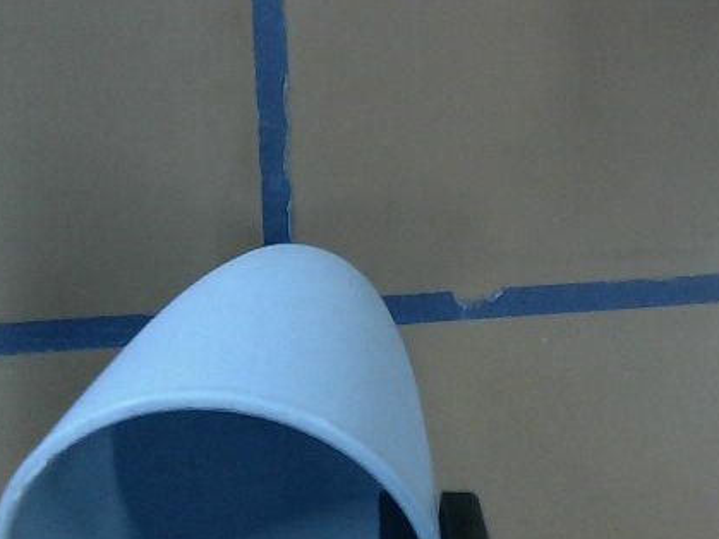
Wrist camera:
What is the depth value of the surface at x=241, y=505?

Roughly 209 mm.

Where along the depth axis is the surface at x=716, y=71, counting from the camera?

Roughly 258 mm.

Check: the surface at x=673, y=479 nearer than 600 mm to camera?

Yes.

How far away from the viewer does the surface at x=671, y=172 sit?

Roughly 263 mm.

